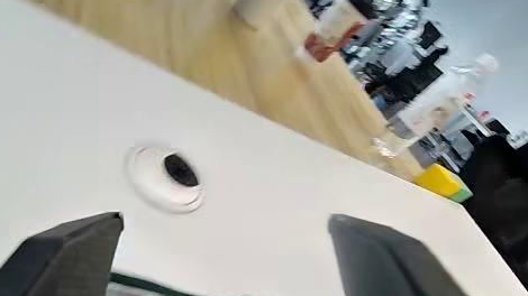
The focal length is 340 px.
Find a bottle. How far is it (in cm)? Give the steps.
Pixel: (445, 98)
Edges: (423, 92), (449, 122)
Span in pixels = √((449 - 423)² + (122 - 92)²) = 40 px
True span ≈ 6.6 cm
Distance = focal length · true span / span in pixels = 340 · 6.6 / 40 = 56.1 cm
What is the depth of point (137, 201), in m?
0.20
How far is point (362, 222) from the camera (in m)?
0.09
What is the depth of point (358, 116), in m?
0.64
